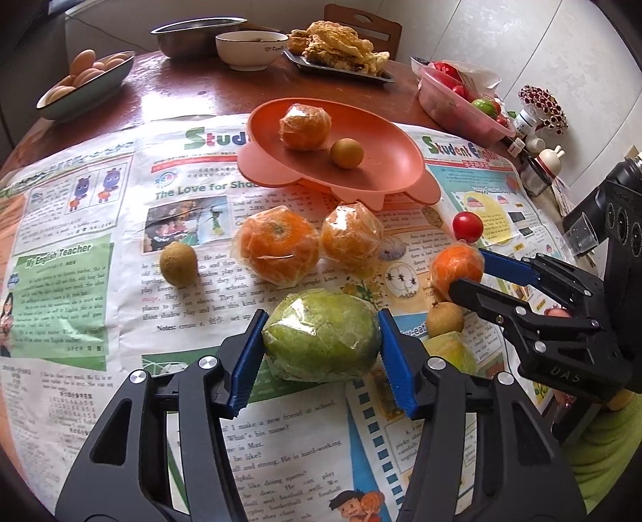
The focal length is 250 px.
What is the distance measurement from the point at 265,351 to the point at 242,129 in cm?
18.9

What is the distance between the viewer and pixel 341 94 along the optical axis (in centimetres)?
29.7

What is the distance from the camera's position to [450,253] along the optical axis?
0.492 ft

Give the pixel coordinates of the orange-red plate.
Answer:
(385,173)

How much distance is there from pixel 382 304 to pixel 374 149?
15.8 cm

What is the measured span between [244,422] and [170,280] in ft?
0.266

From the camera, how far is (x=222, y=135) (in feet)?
0.605

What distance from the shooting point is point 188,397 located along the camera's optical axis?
0.187ft

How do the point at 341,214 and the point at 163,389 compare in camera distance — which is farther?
the point at 341,214

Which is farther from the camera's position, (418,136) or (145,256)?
(418,136)

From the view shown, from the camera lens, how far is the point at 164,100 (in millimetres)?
212

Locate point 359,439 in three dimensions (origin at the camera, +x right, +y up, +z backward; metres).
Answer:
(0.021, -0.097, -0.105)

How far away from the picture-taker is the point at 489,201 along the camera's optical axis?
0.838 feet

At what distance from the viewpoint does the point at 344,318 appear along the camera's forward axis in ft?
0.318

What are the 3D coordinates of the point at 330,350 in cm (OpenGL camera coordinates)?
(0.4, -3.6, -9.1)

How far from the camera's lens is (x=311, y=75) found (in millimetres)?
319

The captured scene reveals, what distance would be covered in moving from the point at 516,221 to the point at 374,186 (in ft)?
0.751

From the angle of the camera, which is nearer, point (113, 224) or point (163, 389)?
point (163, 389)
